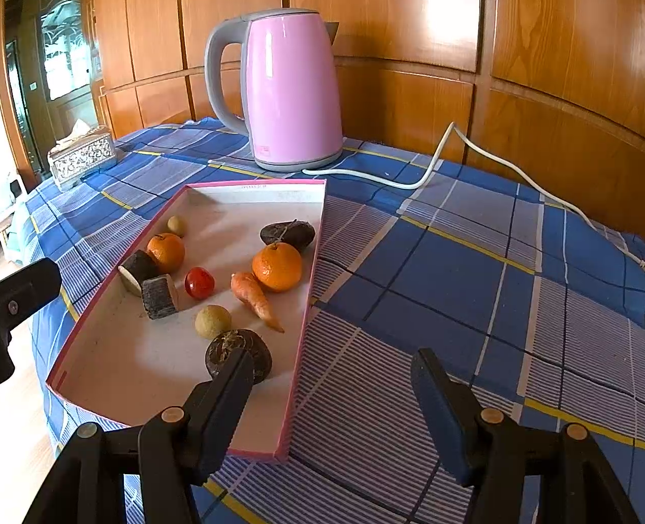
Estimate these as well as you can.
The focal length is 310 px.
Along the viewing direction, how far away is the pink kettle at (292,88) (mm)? I'd say 375 millimetres.
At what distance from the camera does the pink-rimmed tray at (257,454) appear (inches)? Its depth is about 5.1 inches.
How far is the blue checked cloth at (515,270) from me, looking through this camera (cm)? I'd estimate 27.9 centimetres.
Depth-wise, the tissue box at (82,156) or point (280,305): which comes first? Point (280,305) is closer.
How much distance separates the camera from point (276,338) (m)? Around 0.221 metres.
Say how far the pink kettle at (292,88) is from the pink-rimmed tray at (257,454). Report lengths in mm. roughly 410 millimetres
